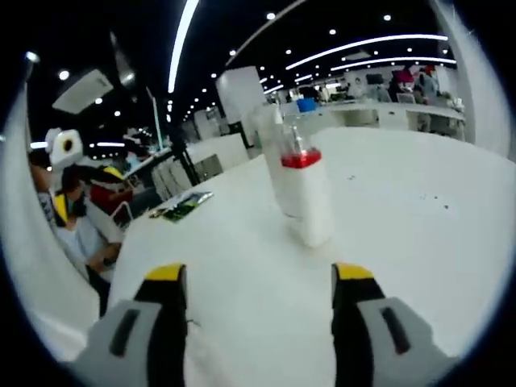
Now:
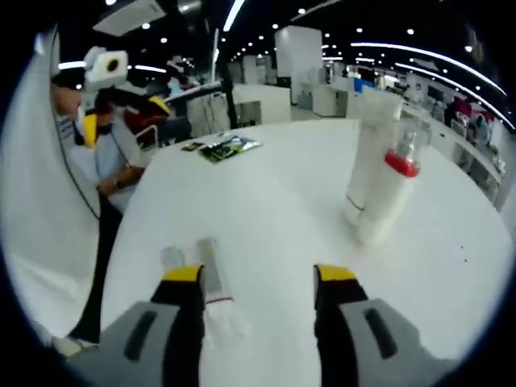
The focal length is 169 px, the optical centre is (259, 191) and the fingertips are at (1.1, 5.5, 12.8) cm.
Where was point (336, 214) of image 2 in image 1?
[283, 231]
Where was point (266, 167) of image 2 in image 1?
[221, 212]
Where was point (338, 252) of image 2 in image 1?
[292, 264]
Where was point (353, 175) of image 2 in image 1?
[275, 191]
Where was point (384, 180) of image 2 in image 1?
[291, 182]
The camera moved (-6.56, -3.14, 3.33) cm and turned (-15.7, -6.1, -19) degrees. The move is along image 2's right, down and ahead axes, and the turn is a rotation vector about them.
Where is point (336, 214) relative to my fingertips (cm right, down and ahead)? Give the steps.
In image 1: (283, 231)
Lens distortion: too large to triangulate
Depth ≈ 23.6 cm
Right of the camera ≈ 11.8 cm
Down from the camera ≈ 3.6 cm
Offset = (right, down, depth) − fingertips = (11.8, 3.6, 23.6) − (1.1, 5.5, 12.8) = (10.7, -1.9, 10.8) cm
Would the fingertips close on that exact spot? no
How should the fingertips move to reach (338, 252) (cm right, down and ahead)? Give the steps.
In image 1: (292, 264)
Lens distortion: too large to triangulate
Depth ≈ 18.6 cm
Right of the camera ≈ 10.0 cm
Down from the camera ≈ 7.7 cm
Offset = (right, down, depth) − fingertips = (10.0, 7.7, 18.6) − (1.1, 5.5, 12.8) = (8.9, 2.2, 5.8) cm
Would the fingertips close on that exact spot? no
